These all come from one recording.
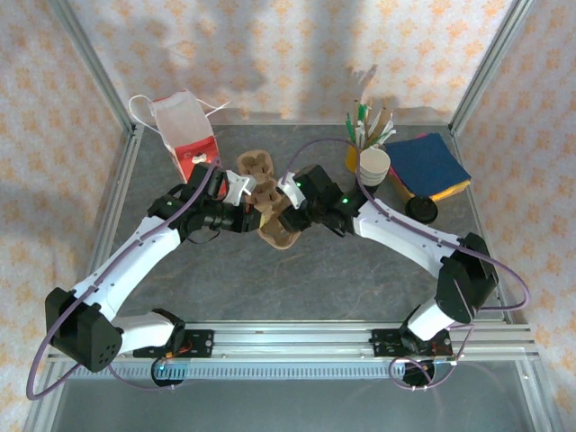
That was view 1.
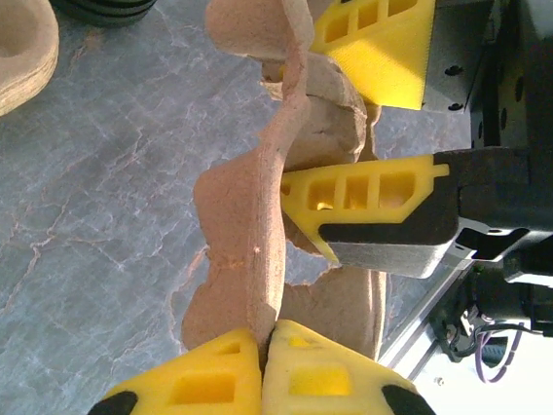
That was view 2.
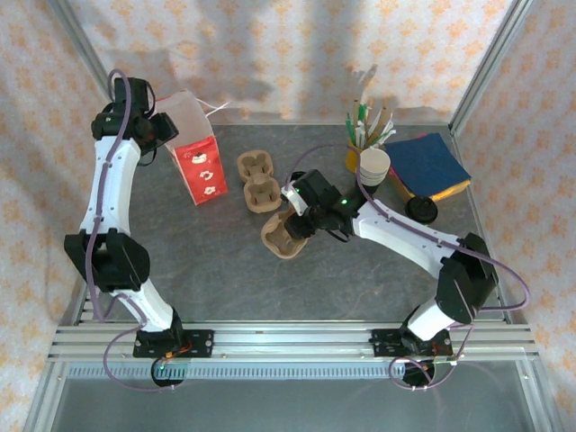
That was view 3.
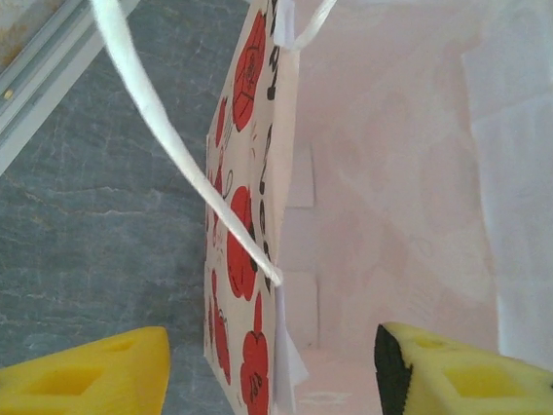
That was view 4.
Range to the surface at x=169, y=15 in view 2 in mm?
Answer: The camera is 306 mm from the surface at x=169, y=15 in view 2.
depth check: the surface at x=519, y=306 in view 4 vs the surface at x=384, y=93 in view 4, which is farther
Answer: It's the surface at x=384, y=93 in view 4.
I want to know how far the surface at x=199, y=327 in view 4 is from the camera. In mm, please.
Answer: About 348 mm from the camera.
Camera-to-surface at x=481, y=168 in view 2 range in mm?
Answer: About 96 mm from the camera.
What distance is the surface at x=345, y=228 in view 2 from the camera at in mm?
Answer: Estimated at 113 mm.
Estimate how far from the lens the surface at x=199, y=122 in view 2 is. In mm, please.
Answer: Approximately 309 mm.
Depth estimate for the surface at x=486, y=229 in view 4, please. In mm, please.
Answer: Approximately 190 mm.
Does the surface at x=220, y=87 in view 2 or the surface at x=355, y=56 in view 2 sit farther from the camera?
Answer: The surface at x=220, y=87 in view 2 is the more distant one.
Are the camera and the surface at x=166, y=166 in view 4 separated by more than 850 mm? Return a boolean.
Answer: false
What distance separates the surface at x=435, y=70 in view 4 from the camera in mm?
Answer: 226 mm.
